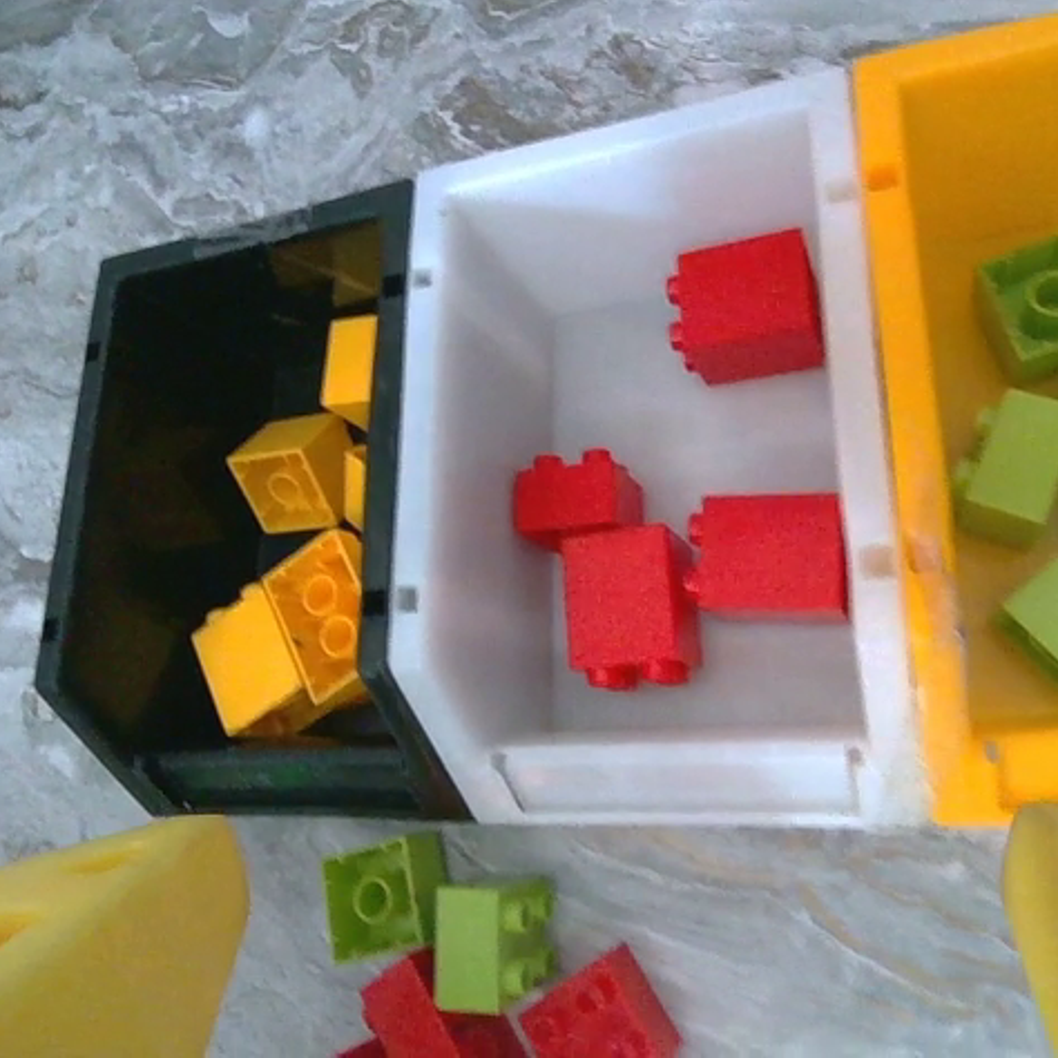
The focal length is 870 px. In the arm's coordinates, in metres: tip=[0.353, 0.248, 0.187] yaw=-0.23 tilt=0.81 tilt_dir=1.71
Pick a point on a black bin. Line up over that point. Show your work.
Black bin: at (99, 655)
Spot straight below the gripper: (817, 816)
Gap right in the image ≈ -0.212 m
Gap up in the image ≈ 0.048 m
Image right, in the arm's axes = (cos(yaw), sin(yaw)) = (cos(-0.23), sin(-0.23)) = (0.974, -0.228)
Image up, in the arm's axes = (-sin(yaw), cos(yaw)) = (0.228, 0.974)
Move = gap right * image right + gap up * image up = -0.212 * (0.974, -0.228) + 0.048 * (0.228, 0.974) = (-0.196, 0.095) m
Goal = tip + move = (0.353, 0.248) + (-0.196, 0.095) = (0.157, 0.343) m
Length of the move = sqrt((-0.196)^2 + 0.095^2) = 0.218 m
Lined up before the move (within 0.02 m)? 0.218 >= 0.02, so no
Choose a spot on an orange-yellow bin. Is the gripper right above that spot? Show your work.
Orange-yellow bin: at (947, 766)
Spot straight below the gripper: (817, 816)
Gap right in the image ≈ 0.031 m
Gap up in the image ≈ 0.010 m
Image right, in the arm's axes = (cos(yaw), sin(yaw)) = (cos(-0.23), sin(-0.23)) = (0.974, -0.228)
Image up, in the arm's axes = (-sin(yaw), cos(yaw)) = (0.228, 0.974)
Move = gap right * image right + gap up * image up = 0.031 * (0.974, -0.228) + 0.010 * (0.228, 0.974) = (0.032, 0.003) m
Goal = tip + move = (0.353, 0.248) + (0.032, 0.003) = (0.385, 0.251) m
Length of the move = sqrt(0.032^2 + 0.003^2) = 0.032 m
Lined up (within 0.02 m)? 0.032 >= 0.02, so no
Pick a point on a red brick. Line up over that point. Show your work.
Red brick: at (599, 1016)
Spot straight below the gripper: (817, 816)
Gap right in the image ≈ -0.065 m
Gap up in the image ≈ -0.052 m
Image right, in the arm's axes = (cos(yaw), sin(yaw)) = (cos(-0.23), sin(-0.23)) = (0.974, -0.228)
Image up, in the arm's axes = (-sin(yaw), cos(yaw)) = (0.228, 0.974)
Move = gap right * image right + gap up * image up = -0.065 * (0.974, -0.228) + (-0.052) * (0.228, 0.974) = (-0.075, -0.036) m
Goal = tip + move = (0.353, 0.248) + (-0.075, -0.036) = (0.278, 0.212) m
Length of the move = sqrt((-0.075)^2 + (-0.036)^2) = 0.083 m
Lined up before the move (within 0.02 m)? 0.083 >= 0.02, so no
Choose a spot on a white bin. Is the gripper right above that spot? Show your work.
White bin: at (655, 766)
Spot straight below the gripper: (817, 816)
Gap right in the image ≈ -0.038 m
Gap up in the image ≈ 0.013 m
Image right, in the arm's axes = (cos(yaw), sin(yaw)) = (cos(-0.23), sin(-0.23)) = (0.974, -0.228)
Image up, in the arm's axes = (-sin(yaw), cos(yaw)) = (0.228, 0.974)
Move = gap right * image right + gap up * image up = -0.038 * (0.974, -0.228) + 0.013 * (0.228, 0.974) = (-0.034, 0.021) m
Goal = tip + move = (0.353, 0.248) + (-0.034, 0.021) = (0.319, 0.269) m
Length of the move = sqrt((-0.034)^2 + 0.021^2) = 0.040 m
Lined up (within 0.02 m)? 0.040 >= 0.02, so no
